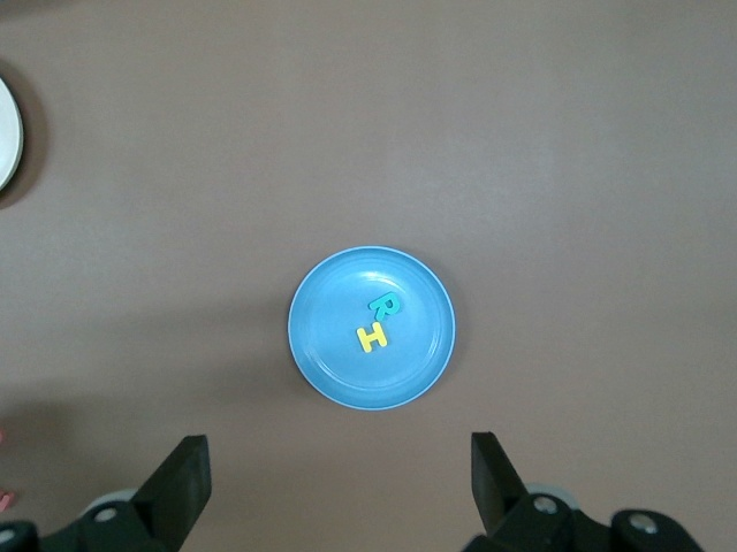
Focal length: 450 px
> What's the depth to the blue plate seen at (334, 335) (mm)? Answer in JSON.
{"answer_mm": 545}
> I want to know how far pixel (440, 527) is from the camera. Give it in mm. Answer in JSON.
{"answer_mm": 569}
> Is the gap between the camera and pixel (141, 346) smaller than 400 mm? Answer in JSON.
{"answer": false}
> distance from camera to pixel (453, 63) (mm)? Answer in JSON.
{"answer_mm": 523}
> what is distance of pixel (681, 194) to the camera
Give it in mm. Answer in JSON.
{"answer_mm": 525}
> how far is the blue plate seen at (334, 335) from pixel (453, 63) in real life
Give it in mm. Answer in JSON.
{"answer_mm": 354}
> Estimate how far from the lens pixel (430, 121) is. Give it in mm. Answer in JSON.
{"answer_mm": 530}
